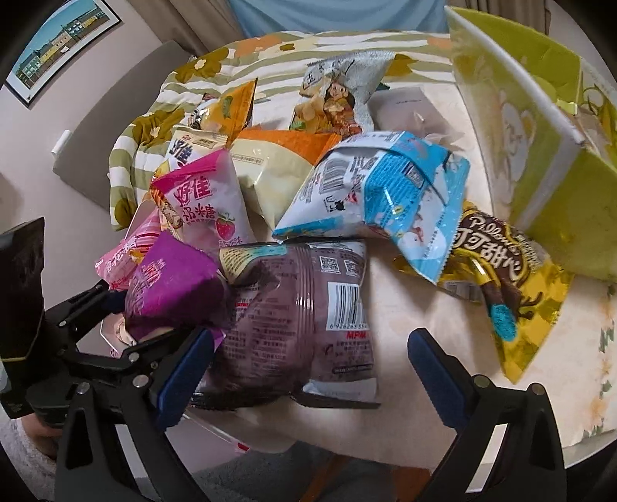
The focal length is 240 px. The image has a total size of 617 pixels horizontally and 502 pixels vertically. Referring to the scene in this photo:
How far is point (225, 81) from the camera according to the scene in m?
0.821

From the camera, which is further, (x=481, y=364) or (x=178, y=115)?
(x=178, y=115)

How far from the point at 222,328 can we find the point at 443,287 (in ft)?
0.474

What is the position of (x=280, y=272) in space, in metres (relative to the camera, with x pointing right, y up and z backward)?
(-0.014, -0.004, -0.118)

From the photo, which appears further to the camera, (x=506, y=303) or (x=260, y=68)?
(x=260, y=68)

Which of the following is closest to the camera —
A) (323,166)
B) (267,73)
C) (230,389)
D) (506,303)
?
(506,303)

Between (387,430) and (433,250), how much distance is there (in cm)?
12.5

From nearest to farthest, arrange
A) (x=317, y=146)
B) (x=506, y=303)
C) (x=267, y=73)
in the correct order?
(x=506, y=303)
(x=317, y=146)
(x=267, y=73)

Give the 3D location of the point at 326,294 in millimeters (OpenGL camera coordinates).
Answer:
(9, -16, -120)

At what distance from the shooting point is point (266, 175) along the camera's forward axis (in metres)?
0.184

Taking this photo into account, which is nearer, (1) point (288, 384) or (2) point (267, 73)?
(1) point (288, 384)

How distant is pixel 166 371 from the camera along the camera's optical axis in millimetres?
65

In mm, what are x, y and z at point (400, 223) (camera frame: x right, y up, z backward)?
(47, 21, -114)

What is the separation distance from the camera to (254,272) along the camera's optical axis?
119 millimetres

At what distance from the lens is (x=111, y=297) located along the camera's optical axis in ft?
0.400

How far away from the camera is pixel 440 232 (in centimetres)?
11.7

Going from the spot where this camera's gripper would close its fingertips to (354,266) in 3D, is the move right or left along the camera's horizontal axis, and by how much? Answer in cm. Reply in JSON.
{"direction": "right", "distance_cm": 2.5}

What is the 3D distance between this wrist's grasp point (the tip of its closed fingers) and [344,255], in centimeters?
4.7

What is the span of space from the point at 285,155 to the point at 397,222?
0.384ft

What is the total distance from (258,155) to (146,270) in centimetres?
13.2

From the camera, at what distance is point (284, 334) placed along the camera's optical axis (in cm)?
11.1

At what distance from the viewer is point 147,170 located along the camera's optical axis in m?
0.700

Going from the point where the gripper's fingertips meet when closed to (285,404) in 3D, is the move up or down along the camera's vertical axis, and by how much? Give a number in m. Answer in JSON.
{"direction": "down", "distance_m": 0.072}

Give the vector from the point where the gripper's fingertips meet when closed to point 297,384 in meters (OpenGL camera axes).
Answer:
(-0.007, -0.029, 0.013)

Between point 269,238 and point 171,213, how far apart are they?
101 mm

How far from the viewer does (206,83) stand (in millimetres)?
801

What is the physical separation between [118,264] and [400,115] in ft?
1.019
